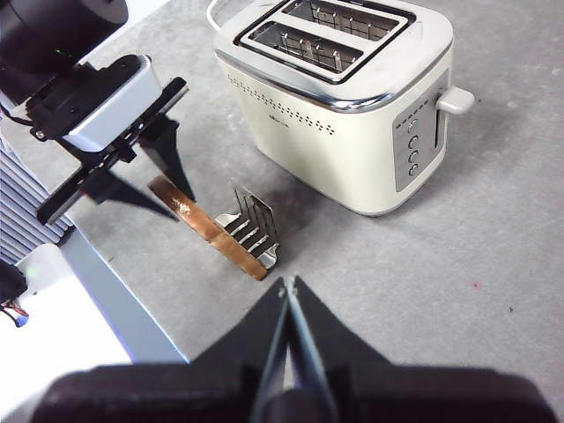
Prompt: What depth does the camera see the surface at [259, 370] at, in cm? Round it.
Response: 7 cm.

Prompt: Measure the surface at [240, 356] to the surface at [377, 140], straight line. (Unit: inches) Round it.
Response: 12 in.

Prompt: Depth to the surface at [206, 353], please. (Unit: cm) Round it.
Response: 8 cm.

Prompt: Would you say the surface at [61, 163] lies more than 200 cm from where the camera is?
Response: No.

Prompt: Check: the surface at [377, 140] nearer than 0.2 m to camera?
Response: No.

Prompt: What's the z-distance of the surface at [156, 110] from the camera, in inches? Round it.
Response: 13 in.

